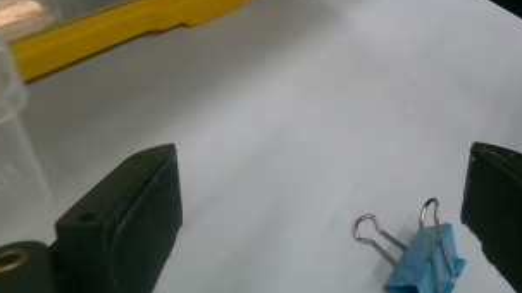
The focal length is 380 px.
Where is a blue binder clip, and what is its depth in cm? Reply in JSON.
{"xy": [429, 268], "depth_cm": 17.2}
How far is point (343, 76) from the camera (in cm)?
26.4
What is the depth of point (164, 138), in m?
0.195
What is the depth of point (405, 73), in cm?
28.6
